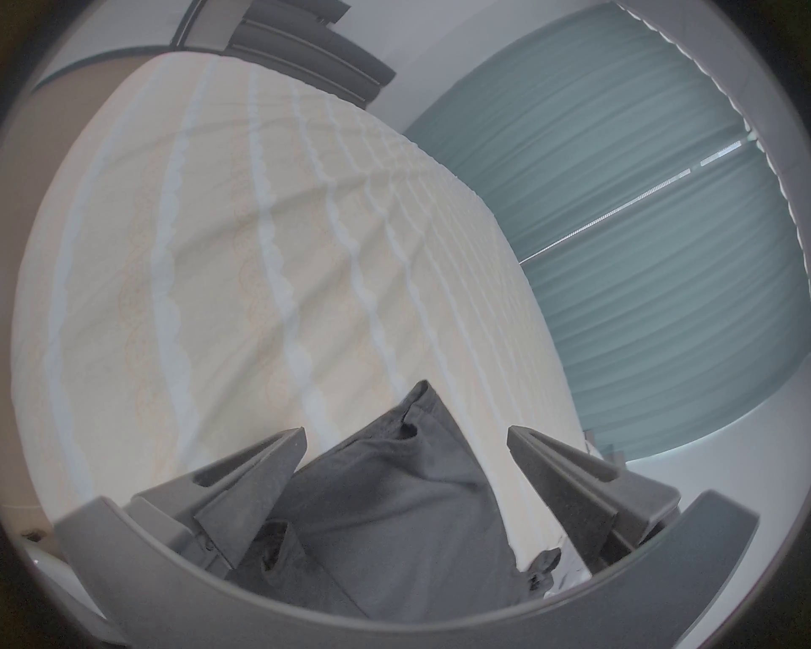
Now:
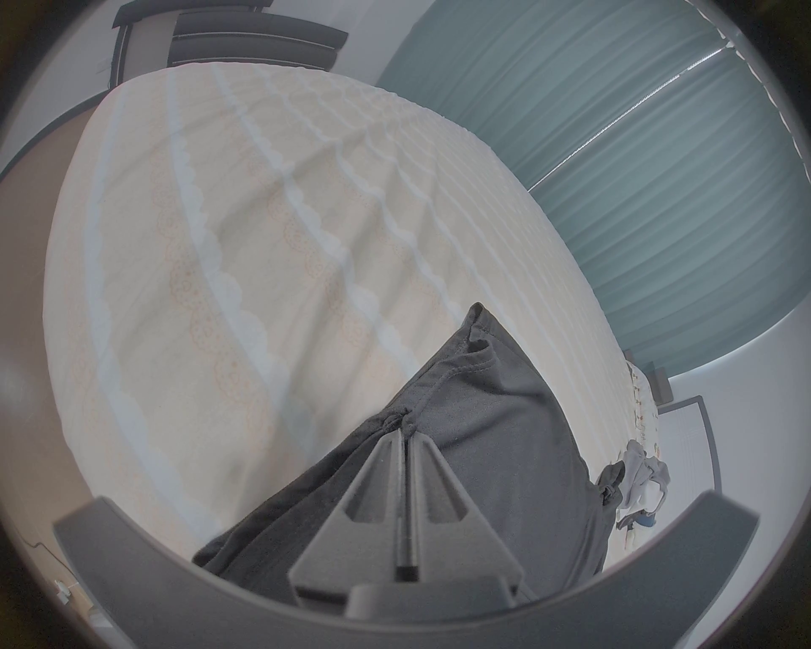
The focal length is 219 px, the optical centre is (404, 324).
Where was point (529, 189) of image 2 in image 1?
[521, 261]
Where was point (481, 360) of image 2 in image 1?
[404, 449]
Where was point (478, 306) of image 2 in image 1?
[425, 383]
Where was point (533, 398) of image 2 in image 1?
[463, 486]
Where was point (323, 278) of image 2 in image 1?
[262, 329]
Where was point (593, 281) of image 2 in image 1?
[566, 359]
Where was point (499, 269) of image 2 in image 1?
[464, 343]
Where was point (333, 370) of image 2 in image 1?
[245, 427]
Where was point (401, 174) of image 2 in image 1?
[387, 229]
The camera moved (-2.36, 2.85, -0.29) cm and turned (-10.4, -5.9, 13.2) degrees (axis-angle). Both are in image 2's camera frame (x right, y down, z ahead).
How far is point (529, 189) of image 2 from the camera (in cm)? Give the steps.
Same point in image 1: (521, 261)
Lens distortion: too large to triangulate
Depth ≈ 118.8 cm
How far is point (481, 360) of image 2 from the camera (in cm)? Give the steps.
Same point in image 1: (404, 449)
Lens distortion: too large to triangulate
Depth ≈ 16.4 cm
